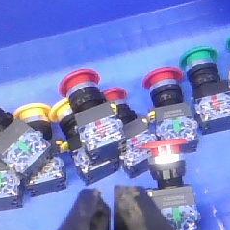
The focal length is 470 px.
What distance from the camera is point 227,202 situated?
1.324 ft

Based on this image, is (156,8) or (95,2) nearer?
(95,2)

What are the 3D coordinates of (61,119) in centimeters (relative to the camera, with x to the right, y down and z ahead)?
(-4.9, 0.4, 42.8)

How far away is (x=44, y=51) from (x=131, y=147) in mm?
157

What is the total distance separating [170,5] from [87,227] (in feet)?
1.44

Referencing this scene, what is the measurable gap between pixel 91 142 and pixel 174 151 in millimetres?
67

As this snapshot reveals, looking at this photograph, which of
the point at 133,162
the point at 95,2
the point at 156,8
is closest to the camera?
the point at 133,162

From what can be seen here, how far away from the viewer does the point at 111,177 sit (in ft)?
1.38

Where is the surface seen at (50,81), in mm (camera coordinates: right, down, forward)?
(-65, -34, 477)

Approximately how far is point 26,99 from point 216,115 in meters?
0.18

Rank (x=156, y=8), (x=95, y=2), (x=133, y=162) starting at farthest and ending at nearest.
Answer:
(x=156, y=8) > (x=95, y=2) > (x=133, y=162)

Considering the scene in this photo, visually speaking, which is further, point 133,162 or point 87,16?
point 87,16

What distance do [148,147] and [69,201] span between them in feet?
0.30

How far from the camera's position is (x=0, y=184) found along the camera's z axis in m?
0.39

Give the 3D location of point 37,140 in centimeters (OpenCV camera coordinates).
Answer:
(-6.3, 2.0, 38.1)

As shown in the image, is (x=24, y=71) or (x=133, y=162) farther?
(x=24, y=71)

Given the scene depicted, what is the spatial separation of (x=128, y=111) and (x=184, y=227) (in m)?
0.12

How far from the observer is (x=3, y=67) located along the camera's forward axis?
1.596 feet

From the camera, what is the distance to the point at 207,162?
0.42 metres

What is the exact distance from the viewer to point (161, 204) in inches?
14.53

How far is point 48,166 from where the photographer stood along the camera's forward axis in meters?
0.40

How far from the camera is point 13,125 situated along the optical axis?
384 mm

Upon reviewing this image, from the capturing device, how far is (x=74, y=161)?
41.0 centimetres
